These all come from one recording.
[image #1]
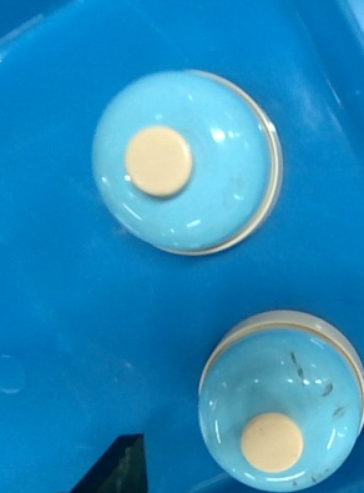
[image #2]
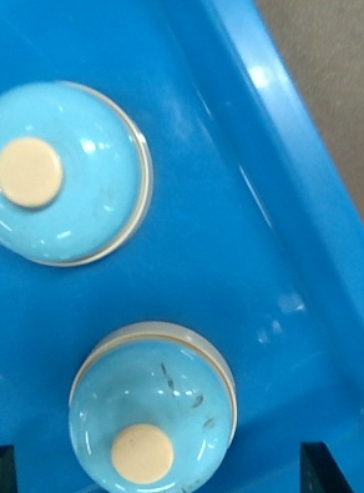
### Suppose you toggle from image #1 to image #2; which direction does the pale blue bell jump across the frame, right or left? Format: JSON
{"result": "left"}

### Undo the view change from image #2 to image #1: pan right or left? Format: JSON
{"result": "right"}

